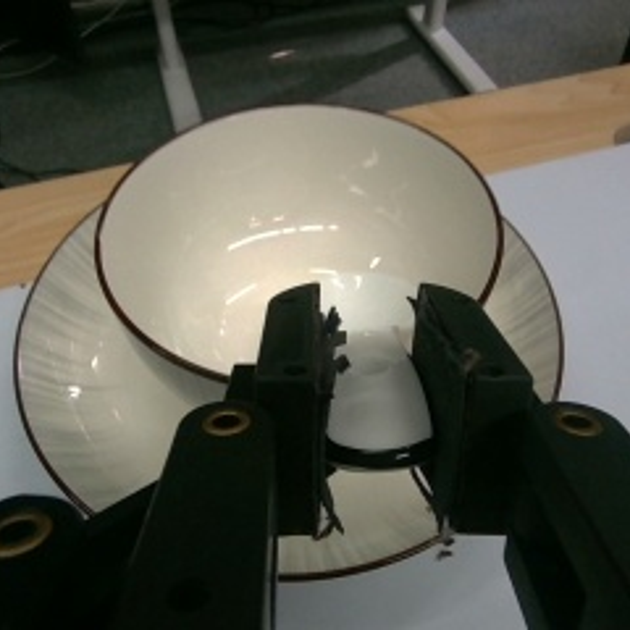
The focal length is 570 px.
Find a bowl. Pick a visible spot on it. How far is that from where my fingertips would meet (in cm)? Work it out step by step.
Where the fingertips would meet: pixel (363, 353), depth ≈ 11.4 cm
Bowl: pixel (292, 195), depth ≈ 20.4 cm
Forward = object depth - fingertip depth = 20.4 - 11.4 = 9.0 cm
Right of the fingertips ≈ -1.8 cm
Down from the fingertips ≈ -5.0 cm
Total distance = sqrt(forward^2 + right^2 + down^2) = sqrt(9.0^2 + (-1.8)^2 + (-5.0)^2) = 10.5 cm
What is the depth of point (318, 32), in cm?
168.1
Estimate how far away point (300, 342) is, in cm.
8.7
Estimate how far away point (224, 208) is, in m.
0.198
